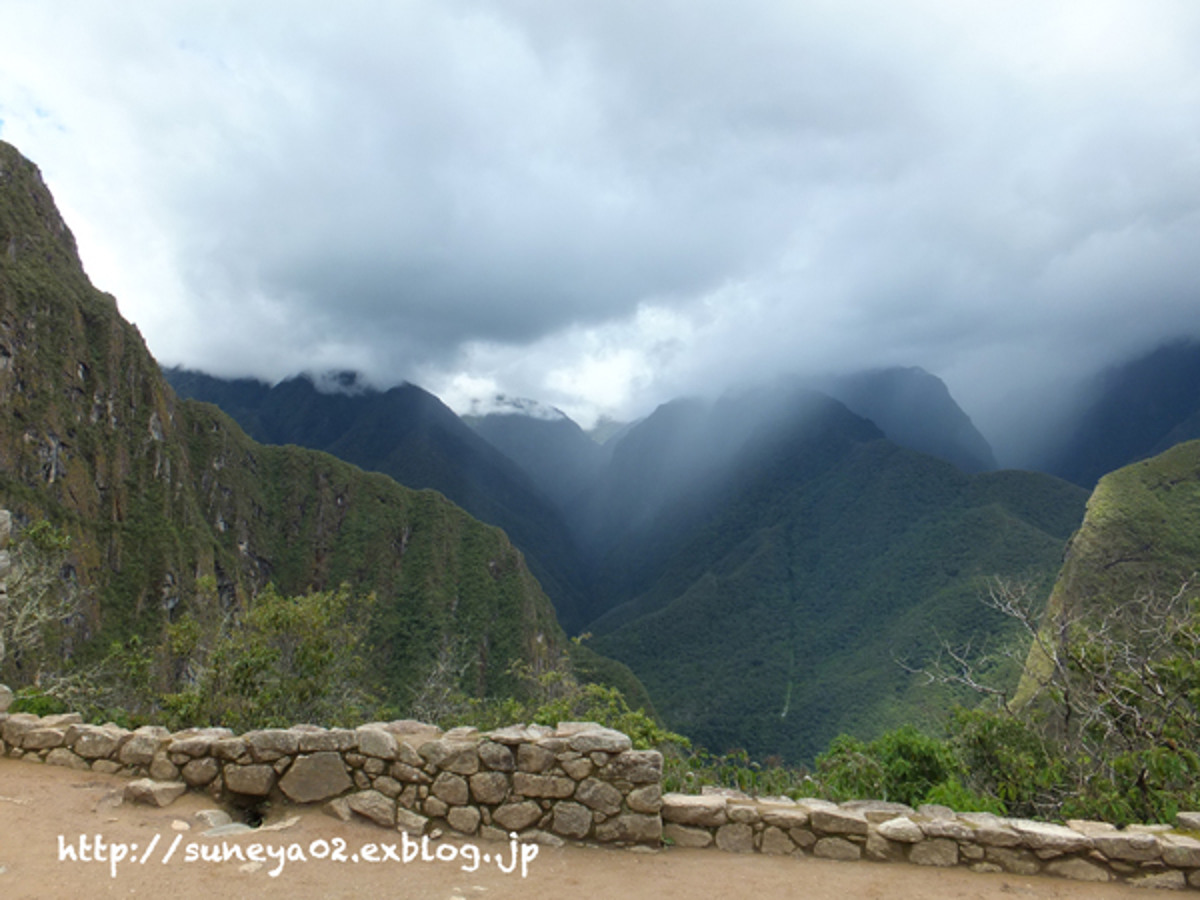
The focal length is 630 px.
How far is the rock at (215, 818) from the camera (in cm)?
650.2
